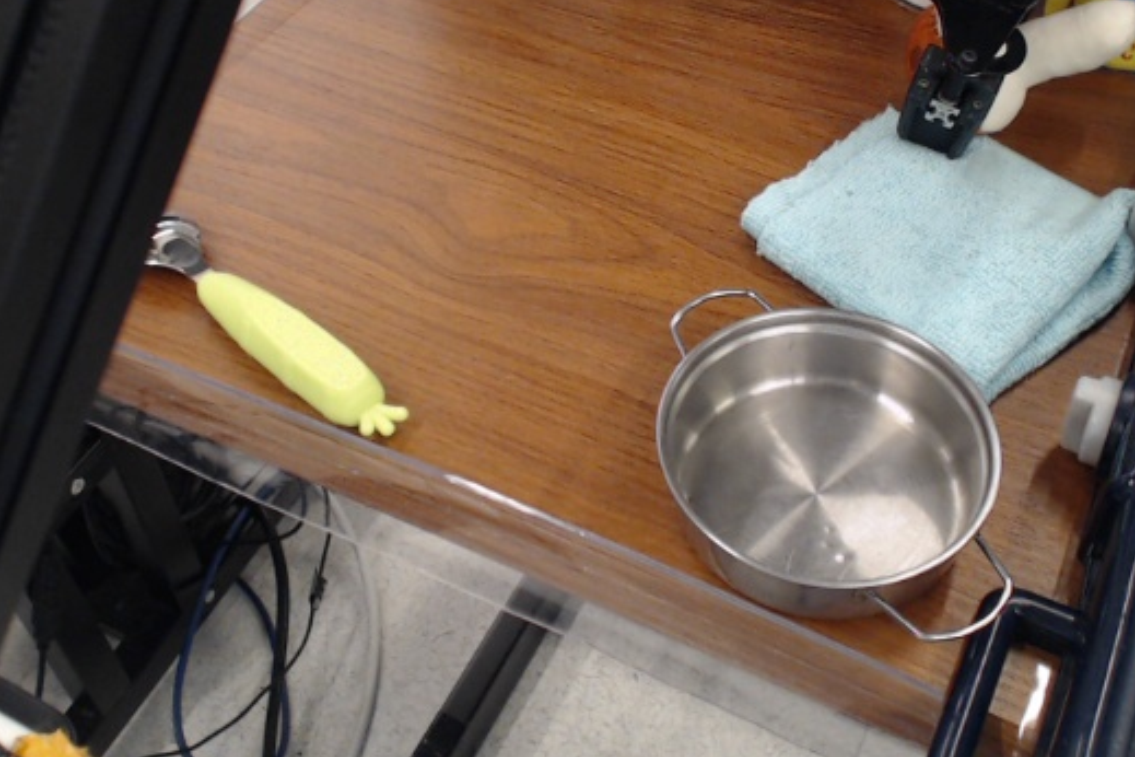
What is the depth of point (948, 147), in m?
0.497
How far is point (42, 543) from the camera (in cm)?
17.8
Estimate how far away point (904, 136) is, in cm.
50.4
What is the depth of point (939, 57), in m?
0.464
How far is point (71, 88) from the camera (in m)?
0.150
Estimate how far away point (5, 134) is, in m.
0.154
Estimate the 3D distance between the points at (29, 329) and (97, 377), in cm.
1.4
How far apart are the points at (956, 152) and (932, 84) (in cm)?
3.7
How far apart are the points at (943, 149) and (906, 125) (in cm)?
1.7
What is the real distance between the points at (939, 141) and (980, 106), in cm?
3.6
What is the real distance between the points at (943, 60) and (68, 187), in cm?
35.6
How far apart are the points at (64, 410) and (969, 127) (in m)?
0.363
